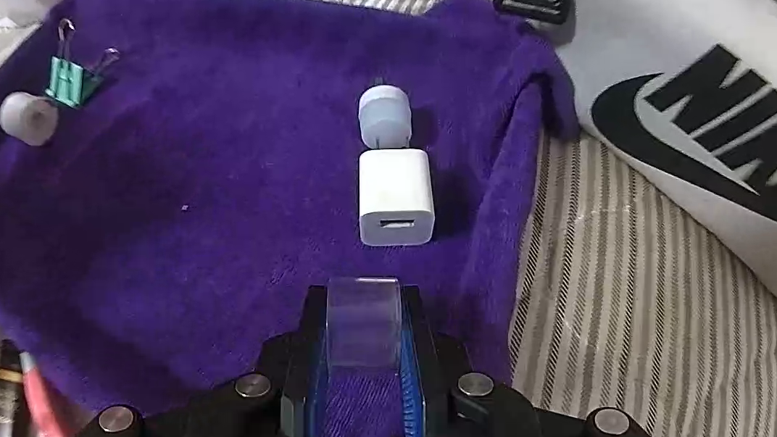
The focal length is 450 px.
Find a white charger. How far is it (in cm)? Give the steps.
Location: (396, 201)
Edge pixels: (359, 166), (429, 164)
Span in pixels = sqrt((429 - 359)^2 + (166 - 164)^2) = 70 px
Actual span: about 2.6 cm
Depth = focal length * actual span / span in pixels = 450 * 2.6 / 70 = 16.7 cm
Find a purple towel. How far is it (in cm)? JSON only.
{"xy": [138, 250], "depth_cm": 17.8}
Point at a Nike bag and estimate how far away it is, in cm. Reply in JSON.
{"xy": [710, 80], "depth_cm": 12.3}
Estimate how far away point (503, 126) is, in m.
0.181
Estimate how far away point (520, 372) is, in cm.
14.7
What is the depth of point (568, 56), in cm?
17.5
